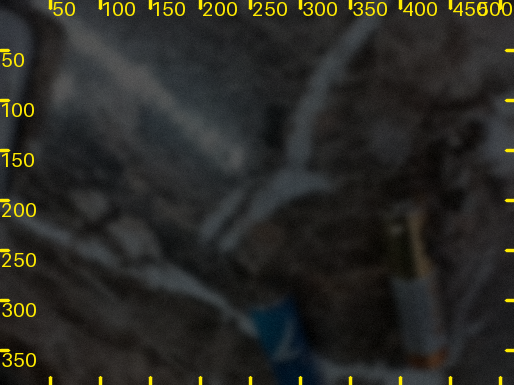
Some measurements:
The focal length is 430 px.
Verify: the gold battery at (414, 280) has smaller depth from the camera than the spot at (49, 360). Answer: yep
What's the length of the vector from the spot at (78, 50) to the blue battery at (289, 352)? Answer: about 3.3 inches
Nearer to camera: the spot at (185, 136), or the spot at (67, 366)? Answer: the spot at (185, 136)
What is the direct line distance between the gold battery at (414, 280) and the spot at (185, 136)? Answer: about 2.2 inches
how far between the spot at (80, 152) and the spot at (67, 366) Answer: about 3.1 inches
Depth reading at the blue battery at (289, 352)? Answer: about 3.8 inches
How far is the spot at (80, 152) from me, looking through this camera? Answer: about 3.7 inches
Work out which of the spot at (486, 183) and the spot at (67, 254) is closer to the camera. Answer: the spot at (486, 183)
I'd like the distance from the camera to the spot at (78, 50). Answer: about 3.4 inches
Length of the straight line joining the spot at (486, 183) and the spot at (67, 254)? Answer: about 4.1 inches
